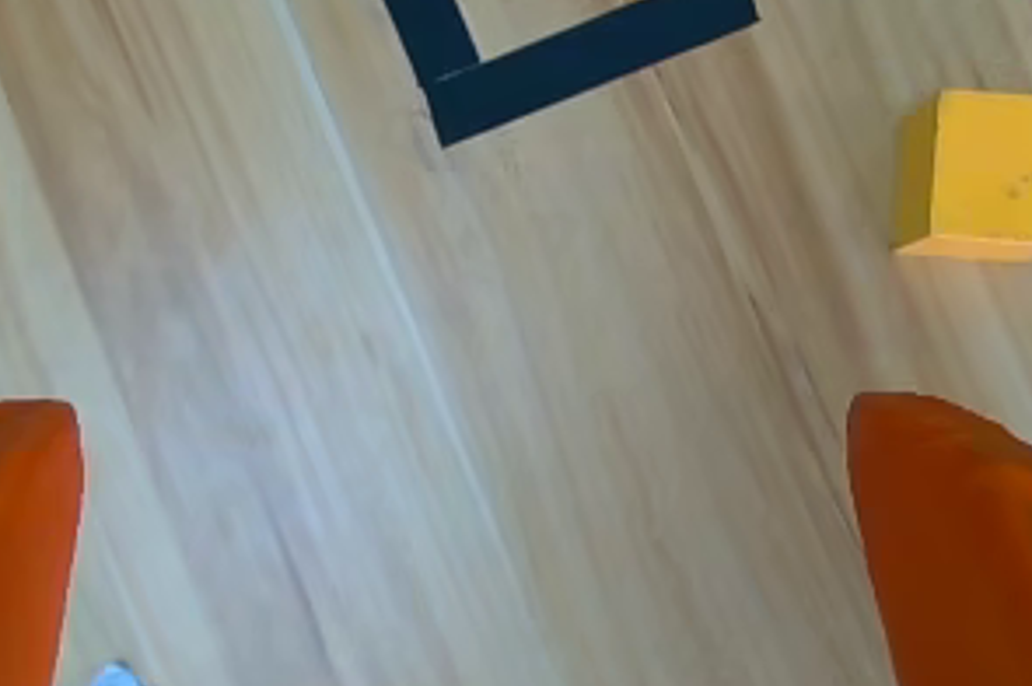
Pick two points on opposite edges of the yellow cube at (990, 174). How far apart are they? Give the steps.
Physical size ≈ 4.5 cm
Edge pixels: (990, 92), (990, 260)
Size in the image = 260 - 92 = 168 px
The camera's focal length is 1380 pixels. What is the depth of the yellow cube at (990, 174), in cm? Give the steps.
Depth = focal length × physical size / size in the image = 1380 × 4.5 / 168 = 37.0 cm
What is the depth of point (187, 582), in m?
0.417
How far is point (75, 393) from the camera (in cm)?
42.1
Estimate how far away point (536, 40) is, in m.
0.414
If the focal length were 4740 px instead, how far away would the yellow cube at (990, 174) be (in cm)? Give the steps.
Depth = focal length × physical size / size in the image = 4740 × 4.5 / 168 = 127.0 cm
